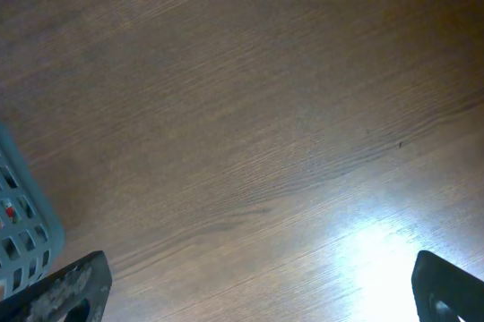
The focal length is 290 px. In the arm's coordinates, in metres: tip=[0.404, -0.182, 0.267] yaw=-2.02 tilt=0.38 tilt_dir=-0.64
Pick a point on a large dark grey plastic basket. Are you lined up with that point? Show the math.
Large dark grey plastic basket: pixel (25, 244)
Where the gripper would land: (249, 174)
Gap right in the image ~ -0.224 m
Gap up in the image ~ -0.063 m
Image right, in the arm's axes = (cos(yaw), sin(yaw)) = (cos(-2.02), sin(-2.02)) = (-0.434, -0.901)
Image up, in the arm's axes = (-sin(yaw), cos(yaw)) = (0.901, -0.434)
Move = gap right * image right + gap up * image up = -0.224 * (-0.434, -0.901) + (-0.063) * (0.901, -0.434) = (0.040, 0.229) m
Goal = tip + move = (0.404, -0.182) + (0.040, 0.229) = (0.444, 0.047) m
Distance to move = sqrt(0.040**2 + 0.229**2) = 0.232 m
Lined up (within 0.02 m)? 0.232 >= 0.02, so no
